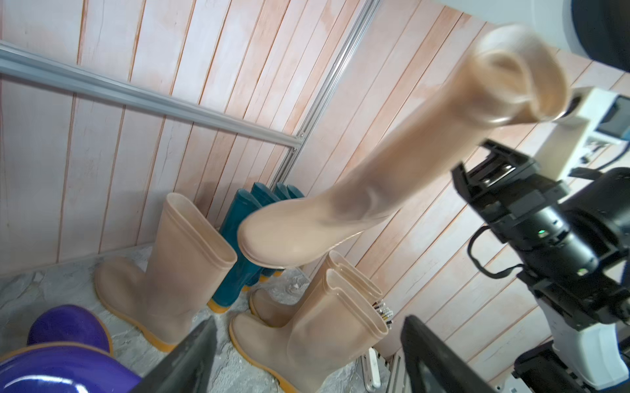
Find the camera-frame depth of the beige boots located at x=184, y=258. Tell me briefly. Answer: Estimated at 35.1 centimetres.
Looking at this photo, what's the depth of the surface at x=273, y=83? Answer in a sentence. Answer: It's roughly 64.4 centimetres from the lens.
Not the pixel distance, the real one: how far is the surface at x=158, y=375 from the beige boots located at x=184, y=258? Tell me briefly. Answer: About 33.4 centimetres apart.
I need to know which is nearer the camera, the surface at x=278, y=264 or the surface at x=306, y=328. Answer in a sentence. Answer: The nearer one is the surface at x=278, y=264.
